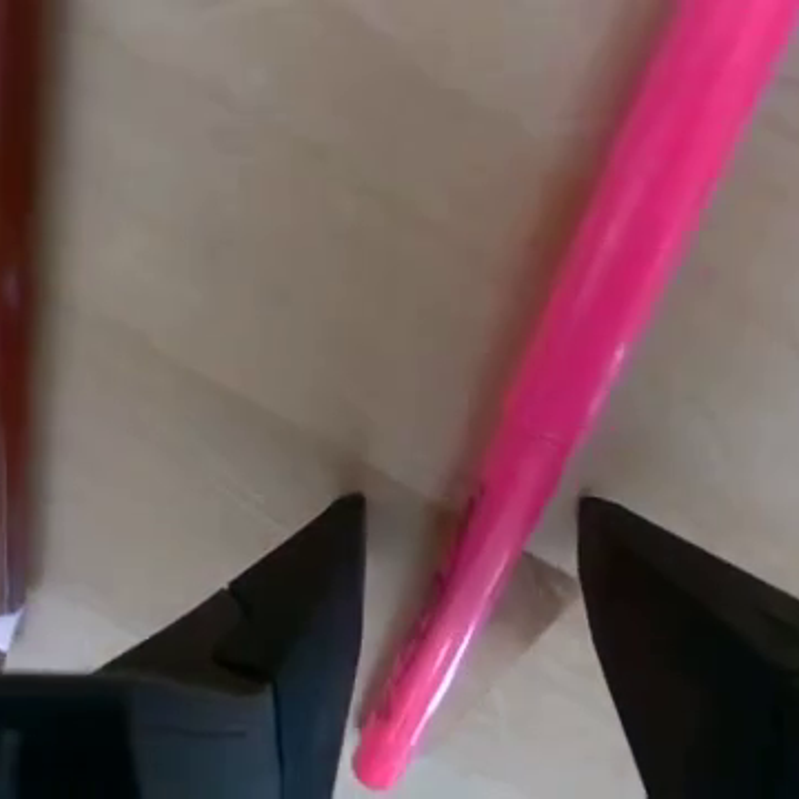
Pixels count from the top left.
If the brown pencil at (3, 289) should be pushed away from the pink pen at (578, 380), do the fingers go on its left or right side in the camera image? right
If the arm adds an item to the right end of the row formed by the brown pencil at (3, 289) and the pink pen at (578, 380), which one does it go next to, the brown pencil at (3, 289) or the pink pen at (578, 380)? the pink pen
